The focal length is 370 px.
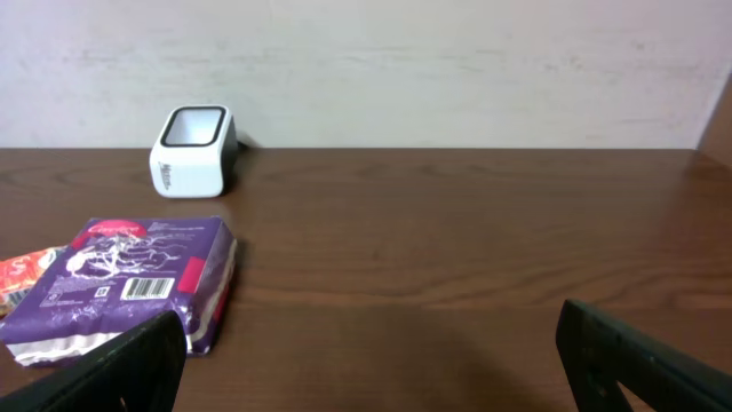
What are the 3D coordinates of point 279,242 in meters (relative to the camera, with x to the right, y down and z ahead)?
(-0.088, 0.040, 0.395)

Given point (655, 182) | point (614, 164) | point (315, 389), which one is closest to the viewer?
point (315, 389)

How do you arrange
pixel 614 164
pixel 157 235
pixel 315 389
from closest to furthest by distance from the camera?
1. pixel 315 389
2. pixel 157 235
3. pixel 614 164

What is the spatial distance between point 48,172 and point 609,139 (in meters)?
0.850

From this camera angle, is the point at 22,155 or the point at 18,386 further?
the point at 22,155

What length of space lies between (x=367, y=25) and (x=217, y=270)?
0.382m

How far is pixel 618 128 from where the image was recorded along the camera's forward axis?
57.1 centimetres

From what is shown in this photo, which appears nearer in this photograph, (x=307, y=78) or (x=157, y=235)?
(x=157, y=235)

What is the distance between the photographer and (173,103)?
1.852ft

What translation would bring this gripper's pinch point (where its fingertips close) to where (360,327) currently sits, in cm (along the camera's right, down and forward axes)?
(-0.1, 6.5, 20.5)

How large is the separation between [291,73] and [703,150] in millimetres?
646

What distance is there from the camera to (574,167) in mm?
541

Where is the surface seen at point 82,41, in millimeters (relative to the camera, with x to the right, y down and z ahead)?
(-398, -231, 522)

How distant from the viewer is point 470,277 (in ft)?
1.144

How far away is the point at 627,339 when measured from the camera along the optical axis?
0.227 ft

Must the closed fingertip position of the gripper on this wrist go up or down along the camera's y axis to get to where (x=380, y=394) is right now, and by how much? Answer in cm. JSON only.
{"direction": "down", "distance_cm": 9.5}

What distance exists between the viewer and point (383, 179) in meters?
0.515

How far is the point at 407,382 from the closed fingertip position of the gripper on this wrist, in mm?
190

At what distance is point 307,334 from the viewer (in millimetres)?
294

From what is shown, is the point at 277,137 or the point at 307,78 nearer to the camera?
the point at 307,78

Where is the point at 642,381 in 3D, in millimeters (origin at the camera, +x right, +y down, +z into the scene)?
(49, 31, 64)

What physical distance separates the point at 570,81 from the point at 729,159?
0.260 meters

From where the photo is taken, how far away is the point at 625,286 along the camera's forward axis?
339mm

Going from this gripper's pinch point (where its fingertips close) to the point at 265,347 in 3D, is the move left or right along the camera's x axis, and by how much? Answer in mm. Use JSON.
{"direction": "left", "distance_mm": 74}

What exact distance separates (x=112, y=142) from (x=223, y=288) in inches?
17.82

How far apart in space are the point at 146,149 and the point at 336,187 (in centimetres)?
34.3

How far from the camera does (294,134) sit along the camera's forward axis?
1.926 ft
